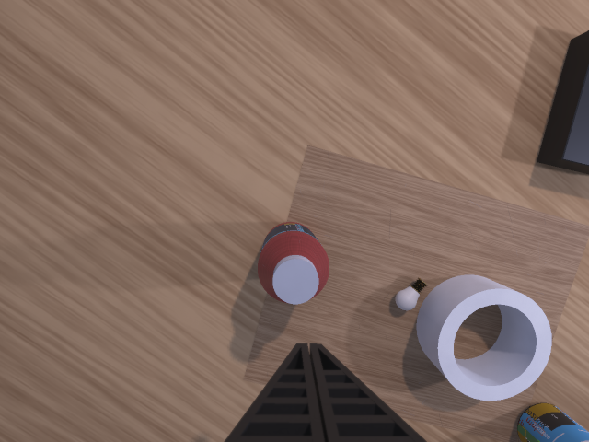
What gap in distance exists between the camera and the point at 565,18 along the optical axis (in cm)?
32.7

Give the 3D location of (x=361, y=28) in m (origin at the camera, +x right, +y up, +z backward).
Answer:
(0.063, 0.181, -0.321)

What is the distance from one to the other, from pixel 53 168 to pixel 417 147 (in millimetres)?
347

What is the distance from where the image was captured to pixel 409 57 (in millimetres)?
325

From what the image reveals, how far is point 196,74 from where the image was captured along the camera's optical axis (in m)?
0.319

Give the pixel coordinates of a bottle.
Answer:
[294, 265]

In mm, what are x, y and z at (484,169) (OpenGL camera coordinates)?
(188, 51, -339)

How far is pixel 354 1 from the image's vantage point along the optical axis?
318 millimetres

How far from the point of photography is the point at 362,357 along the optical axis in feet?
1.155

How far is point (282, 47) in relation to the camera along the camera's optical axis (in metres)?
0.319

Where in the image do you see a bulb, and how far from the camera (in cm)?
(409, 296), 32.9 cm

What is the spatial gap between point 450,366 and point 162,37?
1.300 feet

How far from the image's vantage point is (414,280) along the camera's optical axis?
0.346 meters

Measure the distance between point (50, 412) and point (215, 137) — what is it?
12.70 inches

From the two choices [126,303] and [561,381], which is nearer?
[126,303]

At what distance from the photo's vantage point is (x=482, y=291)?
0.984ft

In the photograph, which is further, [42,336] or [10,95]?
[42,336]

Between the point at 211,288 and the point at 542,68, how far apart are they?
38.8cm

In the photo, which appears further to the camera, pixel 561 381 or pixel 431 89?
pixel 561 381
